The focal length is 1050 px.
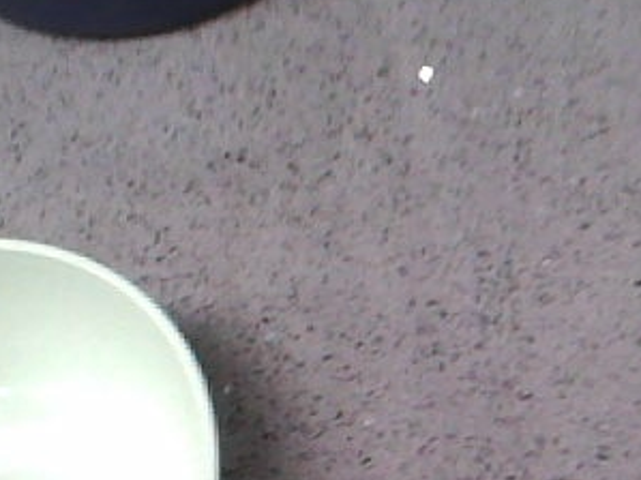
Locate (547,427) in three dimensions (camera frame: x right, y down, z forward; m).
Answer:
(0.060, 0.050, 0.277)

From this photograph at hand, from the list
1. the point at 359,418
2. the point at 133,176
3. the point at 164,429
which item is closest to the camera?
the point at 164,429

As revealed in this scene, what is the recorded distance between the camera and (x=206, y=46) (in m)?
0.37

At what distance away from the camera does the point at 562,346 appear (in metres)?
0.29

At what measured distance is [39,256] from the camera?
0.26 m

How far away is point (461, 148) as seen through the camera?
0.33 m

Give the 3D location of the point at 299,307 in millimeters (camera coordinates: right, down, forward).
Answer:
(-6, 20, 307)

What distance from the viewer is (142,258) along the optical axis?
1.066ft

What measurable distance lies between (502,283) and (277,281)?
2.61 inches

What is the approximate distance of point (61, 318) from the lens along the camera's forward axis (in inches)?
10.68

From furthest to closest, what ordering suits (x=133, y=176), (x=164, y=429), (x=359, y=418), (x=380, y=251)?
(x=133, y=176), (x=380, y=251), (x=359, y=418), (x=164, y=429)

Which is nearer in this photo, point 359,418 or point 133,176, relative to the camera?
point 359,418

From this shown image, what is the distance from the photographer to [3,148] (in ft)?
1.17

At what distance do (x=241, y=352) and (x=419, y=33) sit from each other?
13.4cm

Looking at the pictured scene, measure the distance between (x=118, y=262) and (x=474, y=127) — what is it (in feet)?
0.39

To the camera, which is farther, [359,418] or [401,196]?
[401,196]

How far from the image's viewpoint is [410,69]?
0.36 meters

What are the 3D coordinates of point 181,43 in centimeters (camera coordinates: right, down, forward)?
(-4.9, -6.9, 37.6)

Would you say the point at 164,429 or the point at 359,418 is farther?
the point at 359,418

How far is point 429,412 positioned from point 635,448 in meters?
0.05

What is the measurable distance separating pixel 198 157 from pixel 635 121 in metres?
0.14

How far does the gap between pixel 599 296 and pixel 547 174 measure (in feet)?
0.15

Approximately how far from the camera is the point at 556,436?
0.902ft
